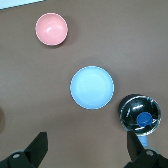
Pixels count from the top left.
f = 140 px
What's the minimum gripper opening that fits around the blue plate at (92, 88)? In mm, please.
My estimate is 201 mm.
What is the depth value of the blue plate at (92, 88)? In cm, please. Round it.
Roughly 64 cm from the viewpoint.
